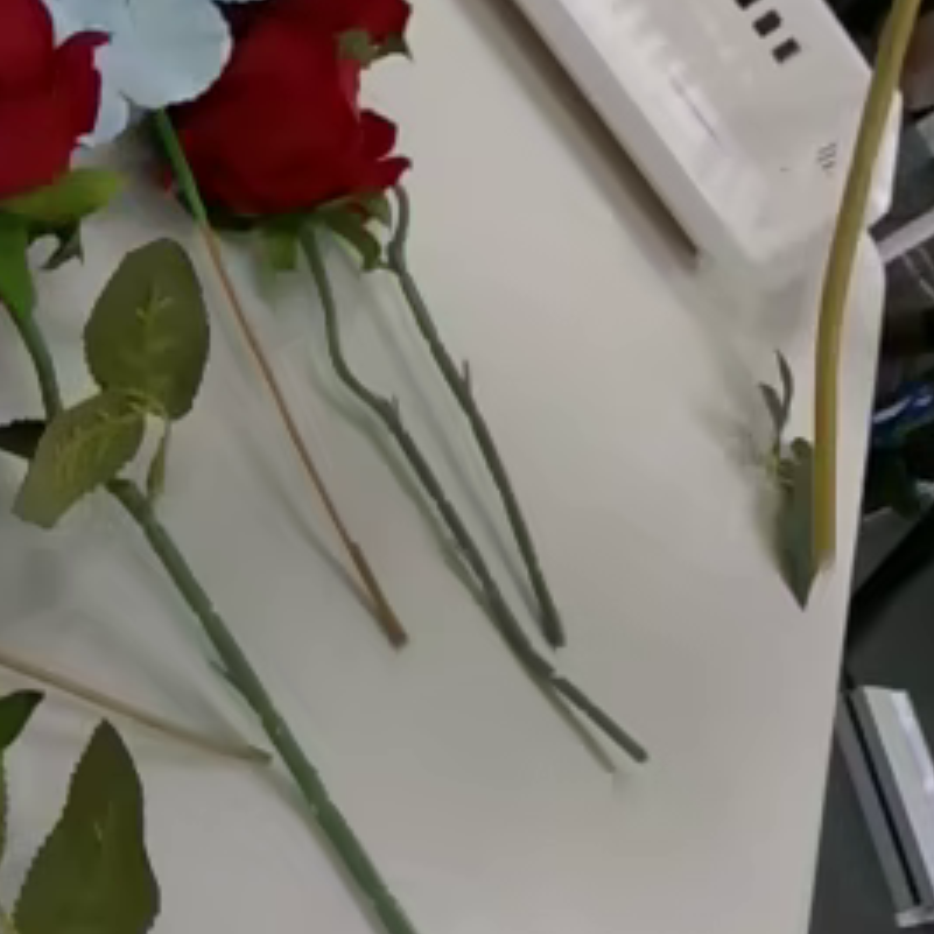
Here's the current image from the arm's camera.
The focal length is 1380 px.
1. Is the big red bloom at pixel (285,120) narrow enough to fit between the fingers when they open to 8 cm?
yes
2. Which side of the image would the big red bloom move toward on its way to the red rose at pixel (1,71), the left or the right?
left
